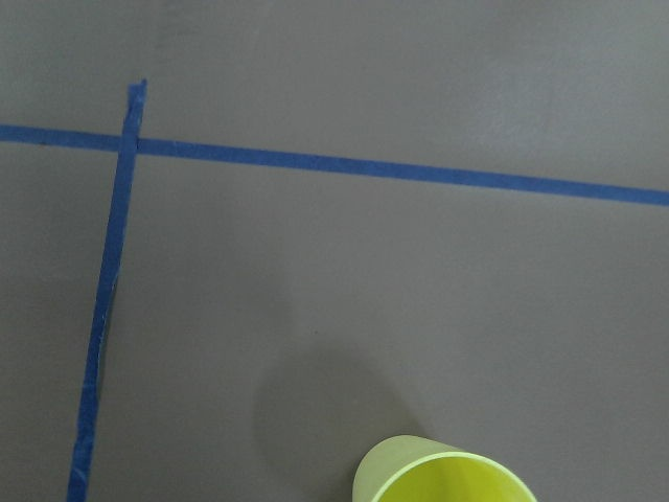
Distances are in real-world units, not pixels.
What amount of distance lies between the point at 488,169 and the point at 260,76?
149mm

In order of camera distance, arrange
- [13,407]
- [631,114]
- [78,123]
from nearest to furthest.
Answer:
1. [13,407]
2. [78,123]
3. [631,114]

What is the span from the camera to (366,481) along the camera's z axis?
23.1 cm

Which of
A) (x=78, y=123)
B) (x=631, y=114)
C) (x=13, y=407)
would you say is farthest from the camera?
(x=631, y=114)

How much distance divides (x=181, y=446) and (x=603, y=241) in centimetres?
27.2

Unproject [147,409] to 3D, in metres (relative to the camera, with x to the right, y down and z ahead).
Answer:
(-0.099, 0.082, 0.257)

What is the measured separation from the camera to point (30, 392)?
0.25 m

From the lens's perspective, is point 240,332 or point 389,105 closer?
point 240,332

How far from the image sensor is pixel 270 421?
0.860 feet

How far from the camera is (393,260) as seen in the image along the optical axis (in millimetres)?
283

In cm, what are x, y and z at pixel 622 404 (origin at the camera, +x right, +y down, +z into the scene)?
(16.8, 8.8, 28.3)

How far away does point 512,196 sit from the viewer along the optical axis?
297 millimetres

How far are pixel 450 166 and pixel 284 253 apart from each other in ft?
0.37

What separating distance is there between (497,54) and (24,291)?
311 mm

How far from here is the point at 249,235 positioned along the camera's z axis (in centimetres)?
27.7

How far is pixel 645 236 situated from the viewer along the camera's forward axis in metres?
0.30

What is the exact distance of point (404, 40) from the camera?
30.5 cm

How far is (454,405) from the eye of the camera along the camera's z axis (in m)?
0.27

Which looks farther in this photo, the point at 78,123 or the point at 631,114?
the point at 631,114

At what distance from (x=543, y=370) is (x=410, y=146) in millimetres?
153

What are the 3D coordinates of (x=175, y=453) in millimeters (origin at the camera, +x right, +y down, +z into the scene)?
(-84, 105, 255)

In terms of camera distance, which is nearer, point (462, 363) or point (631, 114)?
point (462, 363)

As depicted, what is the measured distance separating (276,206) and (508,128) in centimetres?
15.2
